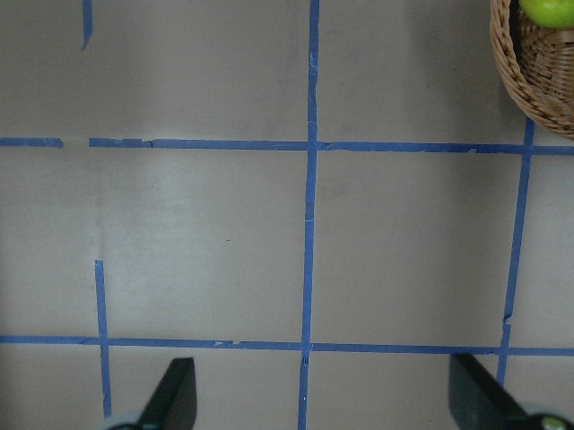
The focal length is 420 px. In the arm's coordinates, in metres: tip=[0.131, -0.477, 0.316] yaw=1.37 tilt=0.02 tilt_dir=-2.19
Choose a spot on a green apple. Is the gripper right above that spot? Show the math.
Green apple: pixel (552, 13)
Spot straight below the gripper: (306, 237)
Gap right in the picture: about 0.226 m
Gap up in the picture: about 0.211 m
Picture right, in the arm's axes = (cos(yaw), sin(yaw)) = (cos(1.37), sin(1.37)) = (0.199, 0.980)
Picture up, in the arm's axes = (-sin(yaw), cos(yaw)) = (-0.980, 0.199)
Move = gap right * picture right + gap up * picture up = 0.226 * (0.199, 0.980) + 0.211 * (-0.980, 0.199) = (-0.162, 0.263) m
Target = tip + move = (0.131, -0.477) + (-0.162, 0.263) = (-0.031, -0.214) m
Length of the move = sqrt((-0.162)^2 + 0.263^2) = 0.309 m
Lined up (within 0.02 m)? 0.309 >= 0.02, so no
